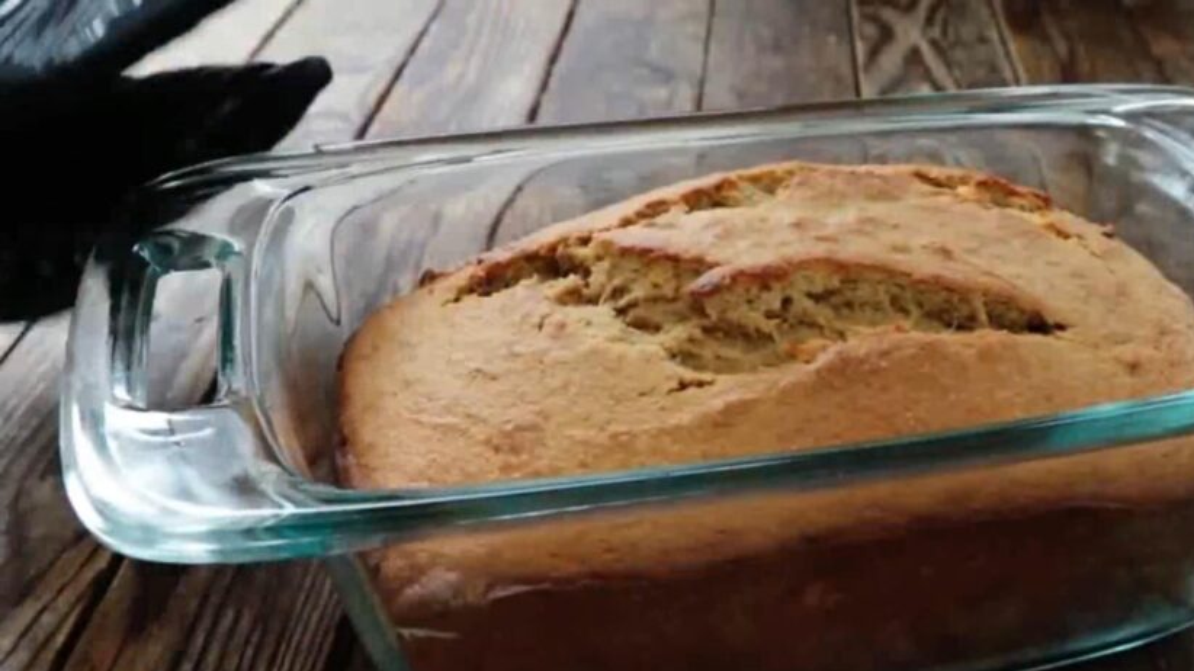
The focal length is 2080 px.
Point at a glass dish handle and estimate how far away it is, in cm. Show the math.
Position in the image: (132, 407)
Opposite edges: (150, 234), (177, 558)
Apparent size = √((177 - 150)² + (558 - 234)²) = 325 px
Actual size ≈ 7.5 cm
Distance from the camera = focal length × actual size / apparent size = 2080 × 7.5 / 325 = 48.0 cm
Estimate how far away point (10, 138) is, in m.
0.545
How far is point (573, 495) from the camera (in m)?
0.442
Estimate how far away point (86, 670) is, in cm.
51.8
